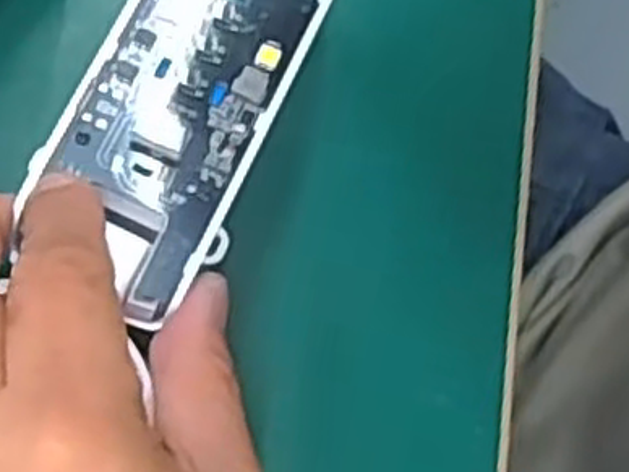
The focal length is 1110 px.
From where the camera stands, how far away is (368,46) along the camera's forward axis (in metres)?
0.33

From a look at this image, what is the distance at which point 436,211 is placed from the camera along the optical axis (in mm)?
326

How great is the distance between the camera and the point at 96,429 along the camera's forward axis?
18.3 cm

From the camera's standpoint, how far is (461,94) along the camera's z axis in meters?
0.33

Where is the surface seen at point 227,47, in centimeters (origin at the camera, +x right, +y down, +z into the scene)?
(-2.1, -4.6, 27.0)

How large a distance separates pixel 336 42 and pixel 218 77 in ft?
0.22

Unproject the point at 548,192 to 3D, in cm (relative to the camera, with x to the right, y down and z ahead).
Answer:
(9.8, -1.9, 49.1)

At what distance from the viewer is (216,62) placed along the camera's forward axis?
0.27 metres

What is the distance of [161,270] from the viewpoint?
249mm

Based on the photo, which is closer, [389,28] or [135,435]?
[135,435]

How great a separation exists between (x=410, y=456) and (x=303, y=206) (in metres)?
0.07

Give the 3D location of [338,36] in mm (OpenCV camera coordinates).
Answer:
(7, -58, 325)

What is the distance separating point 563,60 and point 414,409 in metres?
0.94

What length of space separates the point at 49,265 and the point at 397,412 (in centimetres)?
13.5

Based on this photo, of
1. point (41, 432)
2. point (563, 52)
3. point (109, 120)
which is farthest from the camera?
point (563, 52)

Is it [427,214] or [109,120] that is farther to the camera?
[427,214]

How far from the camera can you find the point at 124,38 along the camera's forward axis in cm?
26.5

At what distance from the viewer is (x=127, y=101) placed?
0.26 meters

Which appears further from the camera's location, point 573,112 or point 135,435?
point 573,112

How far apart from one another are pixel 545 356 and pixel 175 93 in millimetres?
234

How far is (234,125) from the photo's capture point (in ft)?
0.87

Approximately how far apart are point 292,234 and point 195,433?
106mm

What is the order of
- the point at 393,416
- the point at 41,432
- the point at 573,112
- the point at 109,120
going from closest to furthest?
the point at 41,432
the point at 109,120
the point at 393,416
the point at 573,112
